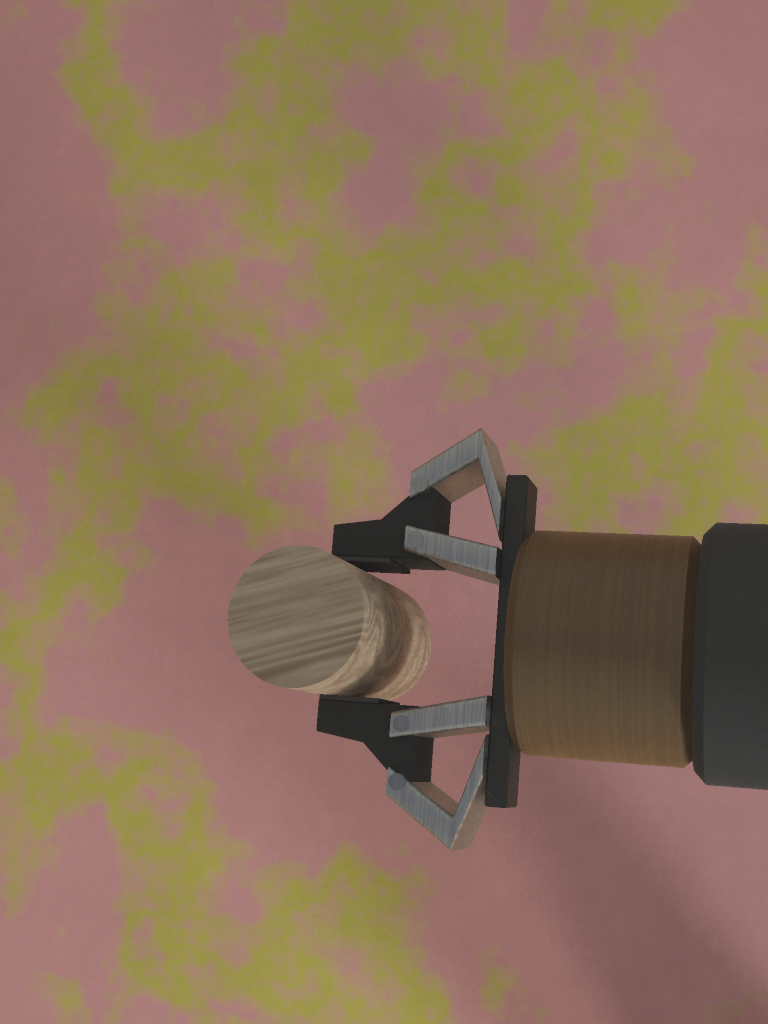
Distance from camera to the cylinder near column 326, row 626: does it exceed 90 cm? Format: JSON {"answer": false}
distance camera point column 592, row 367
I need it in cm. Format: JSON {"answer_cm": 66.7}
Hey, which is nearer the camera, point column 306, row 729 or point column 375, row 581? Format: JSON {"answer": "point column 375, row 581"}
How far away does point column 526, row 590 sit from the point where this was shot (cm)? Format: JSON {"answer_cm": 36.7}
Which of point column 98, row 615 and point column 446, row 841 is at the greater distance from the camera? Format: JSON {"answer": "point column 98, row 615"}
Depth of point column 653, row 651 from the viewer (cm)? Format: JSON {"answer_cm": 35.5}
what is distance between point column 592, row 367 and the cylinder near column 326, row 626
I need it in cm. Format: JSON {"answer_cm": 33.1}
